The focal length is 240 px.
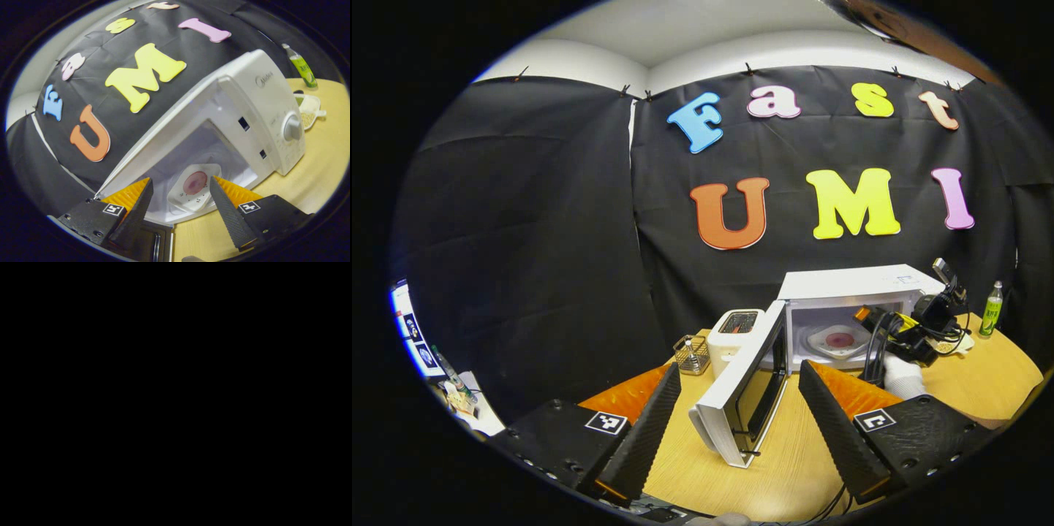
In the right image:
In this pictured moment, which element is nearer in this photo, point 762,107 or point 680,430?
point 680,430

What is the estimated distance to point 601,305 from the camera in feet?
2.57

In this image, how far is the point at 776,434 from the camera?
29.9 centimetres

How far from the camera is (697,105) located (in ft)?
2.68

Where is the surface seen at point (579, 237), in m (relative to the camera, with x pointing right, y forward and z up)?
(-0.439, 0.741, 0.099)

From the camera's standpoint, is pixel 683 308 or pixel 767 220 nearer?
pixel 767 220

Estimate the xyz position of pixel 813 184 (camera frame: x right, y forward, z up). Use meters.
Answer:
(0.384, 0.724, 0.326)

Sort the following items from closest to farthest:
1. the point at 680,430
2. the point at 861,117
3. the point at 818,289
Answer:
the point at 680,430
the point at 818,289
the point at 861,117

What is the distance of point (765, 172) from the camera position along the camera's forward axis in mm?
777

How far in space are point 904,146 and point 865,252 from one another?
53.5cm

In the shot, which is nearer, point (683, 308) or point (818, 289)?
point (818, 289)

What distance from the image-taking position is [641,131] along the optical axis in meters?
0.88

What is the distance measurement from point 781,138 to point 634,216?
67.5cm

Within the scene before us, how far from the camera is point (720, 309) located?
33.84 inches

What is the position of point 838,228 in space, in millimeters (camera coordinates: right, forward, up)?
(465, 709, 142)

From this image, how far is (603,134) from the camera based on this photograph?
0.77 meters

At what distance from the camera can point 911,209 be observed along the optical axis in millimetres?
570

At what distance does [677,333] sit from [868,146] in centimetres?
115.2

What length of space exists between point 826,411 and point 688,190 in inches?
34.72

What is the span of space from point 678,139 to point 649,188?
0.880 feet

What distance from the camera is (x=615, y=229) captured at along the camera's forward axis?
33.12 inches

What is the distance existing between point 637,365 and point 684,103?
1307 millimetres

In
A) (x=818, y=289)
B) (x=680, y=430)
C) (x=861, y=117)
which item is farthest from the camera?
(x=861, y=117)
